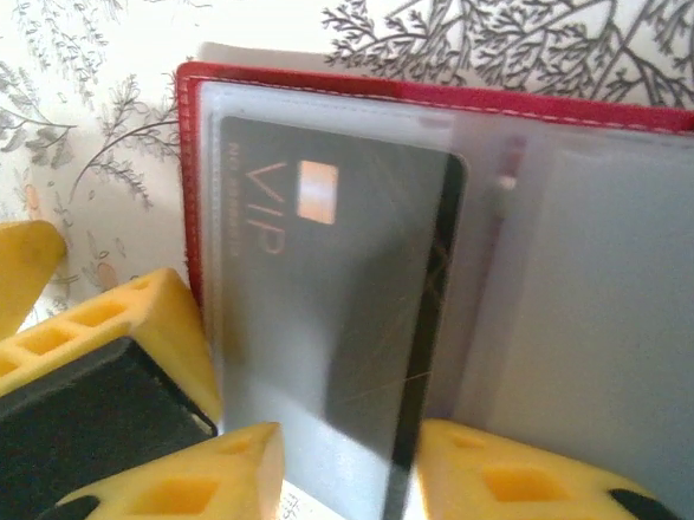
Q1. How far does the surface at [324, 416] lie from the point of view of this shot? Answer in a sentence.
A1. It's about 4 inches away.

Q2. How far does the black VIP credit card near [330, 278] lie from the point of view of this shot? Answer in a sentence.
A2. It's about 4 inches away.

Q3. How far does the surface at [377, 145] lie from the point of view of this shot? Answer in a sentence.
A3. It's about 3 inches away.

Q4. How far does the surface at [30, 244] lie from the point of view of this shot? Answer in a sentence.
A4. It's about 7 inches away.

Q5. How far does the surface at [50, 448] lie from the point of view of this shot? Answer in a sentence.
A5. It's about 3 inches away.

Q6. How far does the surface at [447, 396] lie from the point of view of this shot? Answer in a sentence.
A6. It's about 3 inches away.

